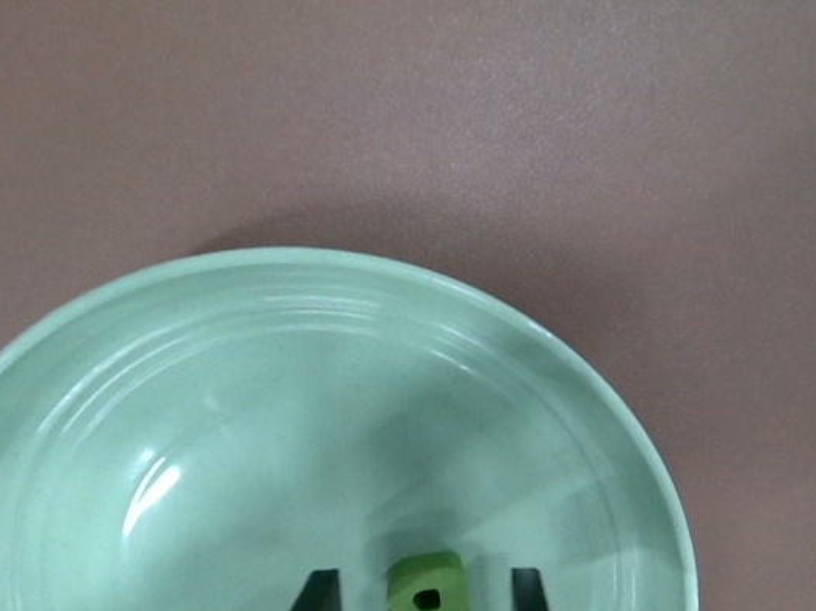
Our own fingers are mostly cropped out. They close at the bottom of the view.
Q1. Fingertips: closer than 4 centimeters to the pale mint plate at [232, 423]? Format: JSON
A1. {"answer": false}

